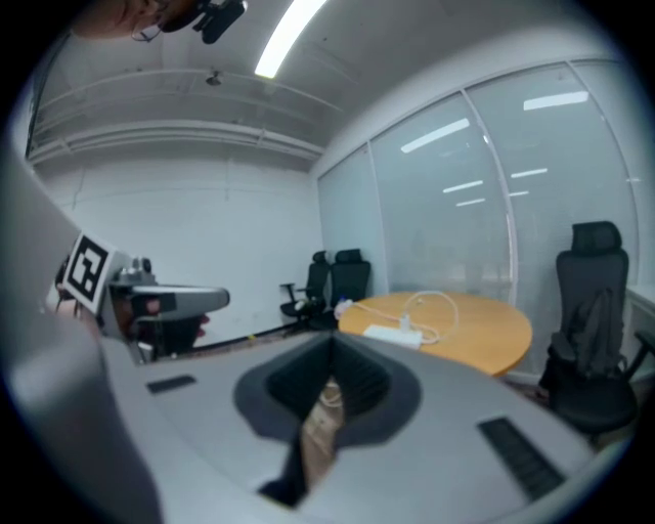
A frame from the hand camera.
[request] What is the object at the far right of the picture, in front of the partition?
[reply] It is a black office chair with a headrest.
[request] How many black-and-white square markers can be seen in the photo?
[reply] There is one black-and-white square marker.
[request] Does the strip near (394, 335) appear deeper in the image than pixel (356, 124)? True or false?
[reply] false
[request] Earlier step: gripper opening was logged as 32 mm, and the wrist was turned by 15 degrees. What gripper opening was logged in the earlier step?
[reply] 32 mm
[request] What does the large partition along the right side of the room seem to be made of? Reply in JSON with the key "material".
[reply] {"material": "frosted glass"}
